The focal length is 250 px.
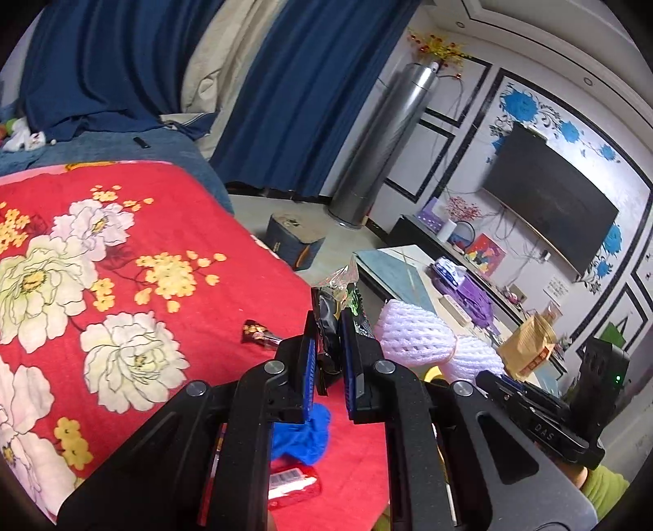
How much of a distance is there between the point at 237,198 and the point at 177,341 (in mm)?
1856

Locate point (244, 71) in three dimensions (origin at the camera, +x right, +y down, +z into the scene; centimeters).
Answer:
(-52.7, -120.7, 121.4)

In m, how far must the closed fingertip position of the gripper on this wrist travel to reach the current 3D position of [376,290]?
0.777

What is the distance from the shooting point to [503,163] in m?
1.658

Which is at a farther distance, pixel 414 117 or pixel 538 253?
pixel 414 117

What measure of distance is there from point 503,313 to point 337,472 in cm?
189.7

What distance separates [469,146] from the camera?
1.903m

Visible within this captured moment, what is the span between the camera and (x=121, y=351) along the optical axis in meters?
0.161

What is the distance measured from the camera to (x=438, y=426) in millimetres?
62

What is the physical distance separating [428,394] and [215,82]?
65.07 inches

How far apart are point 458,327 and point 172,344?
94.4 cm

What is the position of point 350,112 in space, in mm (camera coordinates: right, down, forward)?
(208, -1281, 1919)

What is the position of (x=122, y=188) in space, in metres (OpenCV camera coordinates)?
(-0.372, -0.130, 0.331)

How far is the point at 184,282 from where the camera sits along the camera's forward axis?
0.269 metres

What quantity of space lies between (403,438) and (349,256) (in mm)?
1920

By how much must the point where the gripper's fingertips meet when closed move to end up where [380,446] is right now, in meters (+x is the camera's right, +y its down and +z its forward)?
(0.056, 0.160, 0.075)

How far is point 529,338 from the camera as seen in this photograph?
68.0cm

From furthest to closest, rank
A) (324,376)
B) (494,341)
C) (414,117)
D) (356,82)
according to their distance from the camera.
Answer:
(414,117) > (356,82) > (494,341) > (324,376)

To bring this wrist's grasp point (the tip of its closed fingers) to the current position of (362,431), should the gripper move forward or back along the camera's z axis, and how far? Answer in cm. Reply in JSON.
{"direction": "forward", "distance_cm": 8.4}

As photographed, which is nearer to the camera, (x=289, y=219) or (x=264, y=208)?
(x=289, y=219)

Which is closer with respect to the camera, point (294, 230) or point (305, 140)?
point (294, 230)

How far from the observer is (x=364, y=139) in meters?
2.210

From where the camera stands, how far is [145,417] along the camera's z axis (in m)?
0.131

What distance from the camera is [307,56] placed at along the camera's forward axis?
137.3 centimetres

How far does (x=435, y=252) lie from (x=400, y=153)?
105.9 centimetres

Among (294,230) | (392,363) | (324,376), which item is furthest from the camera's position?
(294,230)

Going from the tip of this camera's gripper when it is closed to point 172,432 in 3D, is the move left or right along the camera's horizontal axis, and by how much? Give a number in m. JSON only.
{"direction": "left", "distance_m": 0.043}
